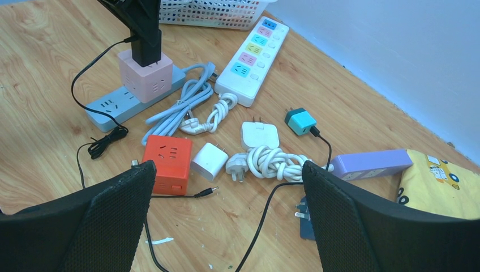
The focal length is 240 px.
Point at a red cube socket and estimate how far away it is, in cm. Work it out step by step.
Location: (167, 149)
Edges: (162, 194), (169, 137)
Span in pixels = sqrt((169 - 162)^2 + (194 - 137)^2) = 57 px
Physical span ≈ 7.7 cm
Distance from the camera = focal length * physical span / span in pixels = 240 * 7.7 / 57 = 32.4 cm
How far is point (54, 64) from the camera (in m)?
0.423
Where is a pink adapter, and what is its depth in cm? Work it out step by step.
Location: (145, 80)
Edges: (121, 75), (171, 78)
Span in pixels = sqrt((171 - 121)^2 + (78 - 75)^2) = 50 px
Physical span ≈ 7.5 cm
Distance from the camera = focal length * physical span / span in pixels = 240 * 7.5 / 50 = 36.0 cm
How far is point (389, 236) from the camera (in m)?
0.064
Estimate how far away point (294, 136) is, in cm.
46.3
